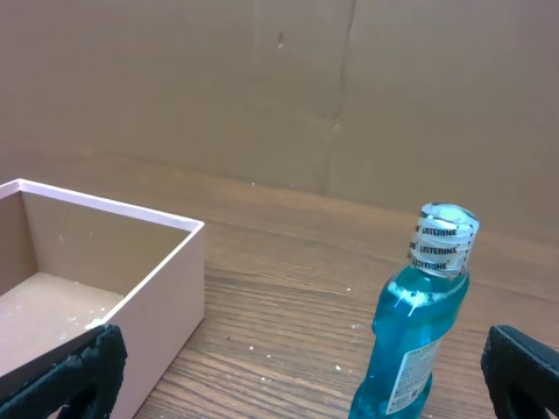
real distance the bottle at pixel x=418, y=326 to point x=23, y=197 ... 35.3 centimetres
the bottle at pixel x=418, y=326 depth value ... 20.3 centimetres
point-to-point distance point x=417, y=119–point x=270, y=178 ... 25.6 centimetres
nearer to lens (point x=207, y=198 / point x=37, y=300) ... Point x=37, y=300
deeper of point x=18, y=317 and point x=284, y=21 ... Point x=284, y=21
